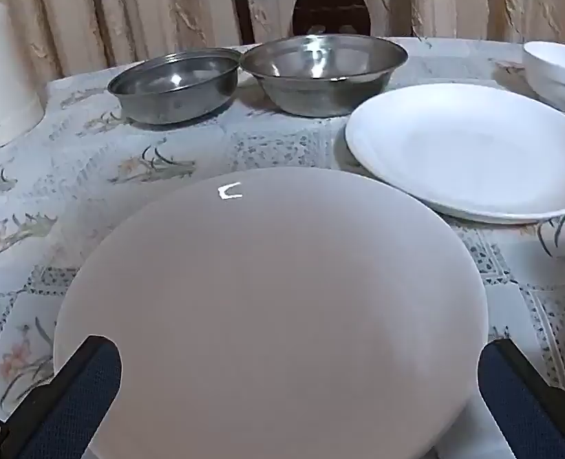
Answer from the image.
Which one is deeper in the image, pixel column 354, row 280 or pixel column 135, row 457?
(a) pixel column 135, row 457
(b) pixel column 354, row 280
(b) pixel column 354, row 280
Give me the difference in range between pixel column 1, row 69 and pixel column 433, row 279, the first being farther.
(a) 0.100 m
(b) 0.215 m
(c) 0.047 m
(b) 0.215 m
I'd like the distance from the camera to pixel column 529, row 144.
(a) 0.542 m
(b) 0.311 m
(b) 0.311 m
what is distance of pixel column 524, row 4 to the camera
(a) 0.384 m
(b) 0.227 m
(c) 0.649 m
(c) 0.649 m
